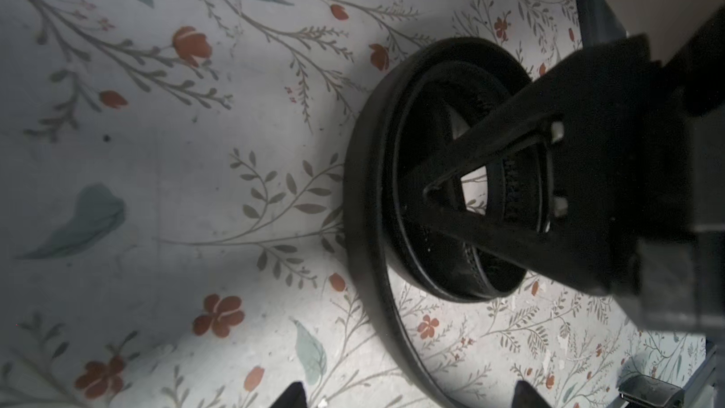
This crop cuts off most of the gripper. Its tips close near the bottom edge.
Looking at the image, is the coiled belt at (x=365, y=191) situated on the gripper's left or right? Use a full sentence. The side of the gripper that the coiled belt at (x=365, y=191) is on is the left.
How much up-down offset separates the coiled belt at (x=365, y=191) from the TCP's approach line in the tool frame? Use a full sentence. In the tool frame, the up-or-down offset from the tool line to the coiled belt at (x=365, y=191) is 45 millimeters up.
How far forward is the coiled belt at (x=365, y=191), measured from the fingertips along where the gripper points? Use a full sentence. Ignoring sideways offset, the coiled belt at (x=365, y=191) is ahead of the fingertips along the gripper's pointing direction by 52 millimeters.
